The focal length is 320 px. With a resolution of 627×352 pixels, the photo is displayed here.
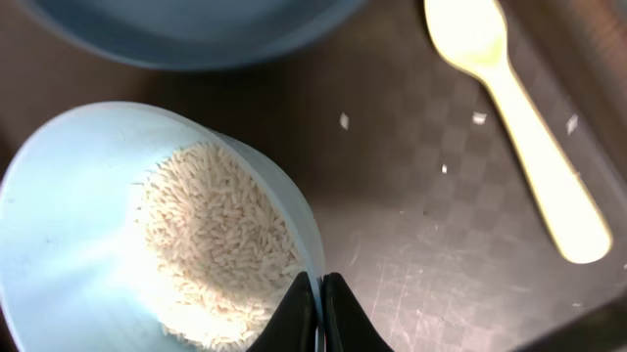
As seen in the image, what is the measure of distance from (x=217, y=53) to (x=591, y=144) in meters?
0.19

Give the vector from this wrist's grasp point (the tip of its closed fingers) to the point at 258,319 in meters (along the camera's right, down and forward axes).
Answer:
(-0.022, 0.023, 0.031)

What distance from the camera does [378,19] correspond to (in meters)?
0.16

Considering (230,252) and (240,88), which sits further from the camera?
(240,88)

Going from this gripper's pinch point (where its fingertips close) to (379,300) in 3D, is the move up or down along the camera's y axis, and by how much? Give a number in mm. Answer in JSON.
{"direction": "down", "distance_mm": 33}

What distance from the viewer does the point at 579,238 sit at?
0.15 meters

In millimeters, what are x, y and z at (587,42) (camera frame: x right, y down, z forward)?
(132, -65, 153)

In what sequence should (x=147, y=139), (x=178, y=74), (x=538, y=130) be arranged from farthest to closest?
(x=178, y=74), (x=538, y=130), (x=147, y=139)

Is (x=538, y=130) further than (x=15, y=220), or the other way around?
(x=538, y=130)

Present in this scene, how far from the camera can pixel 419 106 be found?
0.535 feet

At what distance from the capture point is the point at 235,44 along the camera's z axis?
16.6 centimetres

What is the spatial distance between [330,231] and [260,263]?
0.183 ft

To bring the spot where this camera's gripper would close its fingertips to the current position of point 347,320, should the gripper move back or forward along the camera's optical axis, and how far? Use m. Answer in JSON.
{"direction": "back", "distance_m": 0.031}

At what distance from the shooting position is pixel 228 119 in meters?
0.17

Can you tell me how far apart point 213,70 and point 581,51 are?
187 millimetres

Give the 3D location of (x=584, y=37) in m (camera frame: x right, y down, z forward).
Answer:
(0.131, -0.068, 0.153)

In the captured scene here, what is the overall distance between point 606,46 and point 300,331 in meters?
0.20

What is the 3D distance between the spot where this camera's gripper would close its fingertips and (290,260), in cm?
2.7

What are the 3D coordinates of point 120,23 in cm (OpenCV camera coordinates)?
(-10.1, -7.9, 16.2)

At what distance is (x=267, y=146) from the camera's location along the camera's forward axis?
0.17 m

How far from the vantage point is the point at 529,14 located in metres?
0.15

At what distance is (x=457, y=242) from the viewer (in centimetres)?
16.4

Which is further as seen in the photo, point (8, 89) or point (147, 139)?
point (8, 89)

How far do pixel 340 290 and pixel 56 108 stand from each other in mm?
202

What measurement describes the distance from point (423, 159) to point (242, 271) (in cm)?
10.4

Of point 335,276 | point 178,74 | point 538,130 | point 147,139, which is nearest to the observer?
point 335,276

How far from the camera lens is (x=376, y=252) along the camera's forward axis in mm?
169
